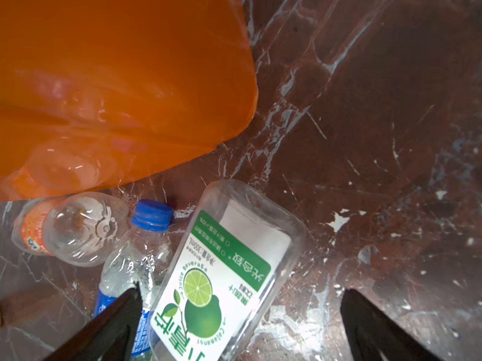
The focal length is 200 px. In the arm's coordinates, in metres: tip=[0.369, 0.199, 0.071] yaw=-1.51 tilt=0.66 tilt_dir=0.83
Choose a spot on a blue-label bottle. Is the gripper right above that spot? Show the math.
Blue-label bottle: pixel (141, 250)
Spot straight below the gripper: (252, 281)
Offset right in the image ~ -0.100 m
Offset up in the image ~ -0.002 m
Image right, in the arm's axes = (cos(yaw), sin(yaw)) = (cos(-1.51), sin(-1.51)) = (0.061, -0.998)
Image up, in the arm's axes = (-sin(yaw), cos(yaw)) = (0.998, 0.061)
Move = offset right * image right + offset up * image up = -0.100 * (0.061, -0.998) + (-0.002) * (0.998, 0.061) = (-0.008, 0.100) m
New position = tip + move = (0.369, 0.199) + (-0.008, 0.100) = (0.361, 0.299) m
Length of the move = sqrt((-0.008)**2 + 0.100**2) = 0.100 m
Lined up (within 0.02 m)? 0.100 >= 0.02, so no
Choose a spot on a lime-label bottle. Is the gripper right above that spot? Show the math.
Lime-label bottle: pixel (223, 274)
Spot straight below the gripper: (252, 281)
Offset right in the image ~ -0.019 m
Offset up in the image ~ -0.001 m
Image right, in the arm's axes = (cos(yaw), sin(yaw)) = (cos(-1.51), sin(-1.51)) = (0.061, -0.998)
Image up, in the arm's axes = (-sin(yaw), cos(yaw)) = (0.998, 0.061)
Move = offset right * image right + offset up * image up = -0.019 * (0.061, -0.998) + (-0.001) * (0.998, 0.061) = (-0.002, 0.019) m
New position = tip + move = (0.369, 0.199) + (-0.002, 0.019) = (0.367, 0.218) m
Length of the move = sqrt((-0.002)**2 + 0.019**2) = 0.019 m
Lined up (within 0.02 m)? 0.019 < 0.02, so yes
